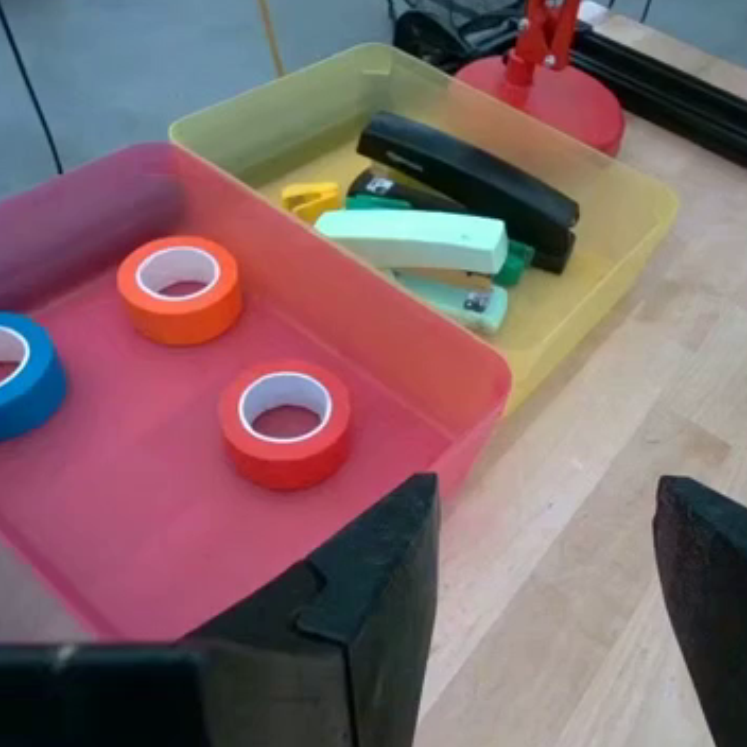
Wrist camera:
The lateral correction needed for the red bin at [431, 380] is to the left.
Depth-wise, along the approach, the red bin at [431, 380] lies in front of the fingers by 9 inches.
